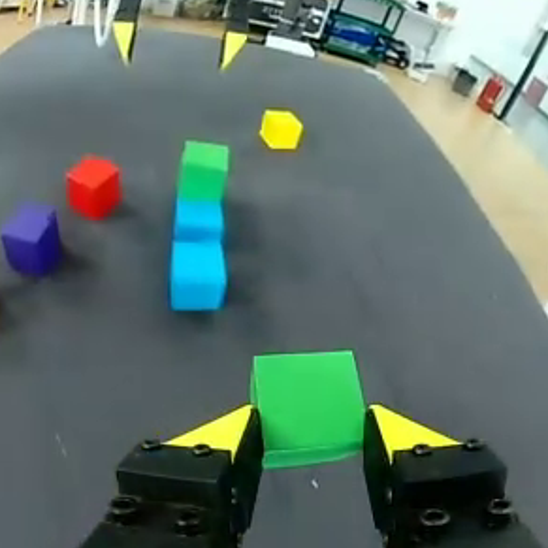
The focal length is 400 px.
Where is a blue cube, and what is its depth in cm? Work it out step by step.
Position in the image: (198, 262)
Opposite edges: (197, 243), (197, 309)
Size in pixels = 309 - 243 = 66 px
Actual size ~ 3.9 cm
Depth = focal length * actual size / size in pixels = 400 * 3.9 / 66 = 23.6 cm
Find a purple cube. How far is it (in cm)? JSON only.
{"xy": [32, 232], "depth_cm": 19.0}
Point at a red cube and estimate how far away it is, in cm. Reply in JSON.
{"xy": [95, 181], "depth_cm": 23.7}
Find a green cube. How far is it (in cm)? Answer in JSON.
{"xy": [208, 159], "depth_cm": 24.5}
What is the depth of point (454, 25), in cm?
422.6
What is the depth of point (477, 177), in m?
2.634
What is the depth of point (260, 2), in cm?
303.6
